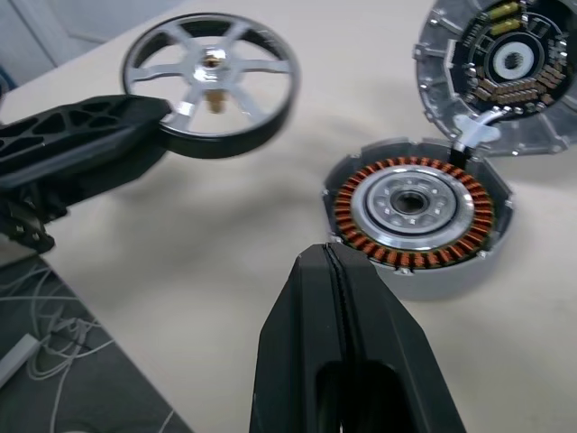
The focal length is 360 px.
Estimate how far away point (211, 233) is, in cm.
22.8
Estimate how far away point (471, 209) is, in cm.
17.2
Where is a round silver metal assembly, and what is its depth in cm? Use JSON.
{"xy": [213, 69], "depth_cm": 16.2}
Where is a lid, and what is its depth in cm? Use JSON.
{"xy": [498, 60], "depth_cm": 16.7}
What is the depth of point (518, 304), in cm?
15.9
